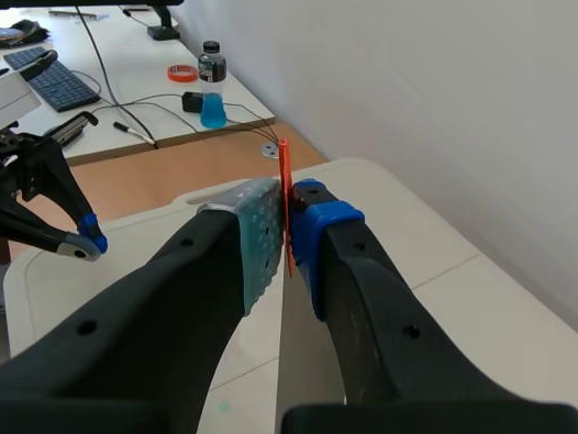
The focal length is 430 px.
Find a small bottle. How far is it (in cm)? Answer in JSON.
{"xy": [212, 63], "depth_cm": 105.0}
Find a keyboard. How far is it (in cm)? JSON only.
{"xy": [65, 92], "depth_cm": 116.9}
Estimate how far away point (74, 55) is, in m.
1.378
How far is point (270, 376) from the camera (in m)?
0.425
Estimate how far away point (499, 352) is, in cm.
48.1
